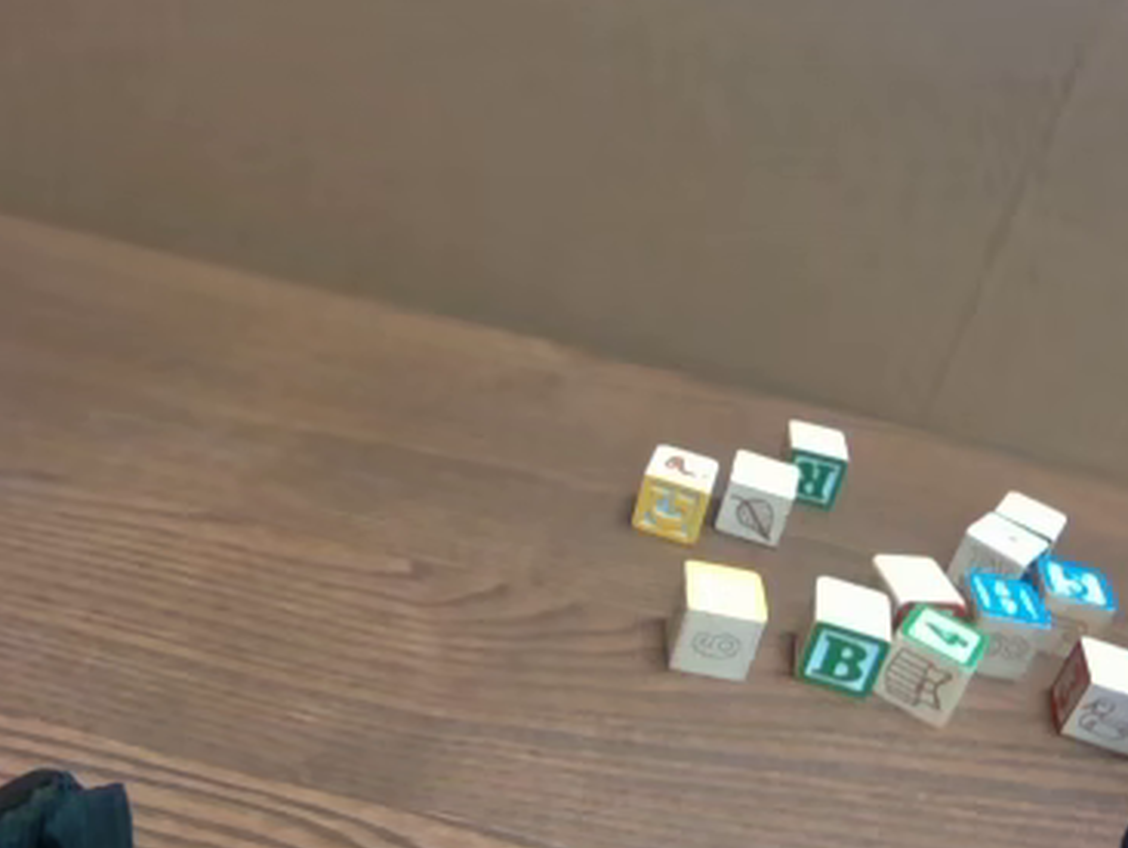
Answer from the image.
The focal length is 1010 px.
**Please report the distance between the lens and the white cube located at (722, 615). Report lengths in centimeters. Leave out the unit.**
36.8

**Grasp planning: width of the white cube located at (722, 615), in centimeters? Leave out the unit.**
3.1

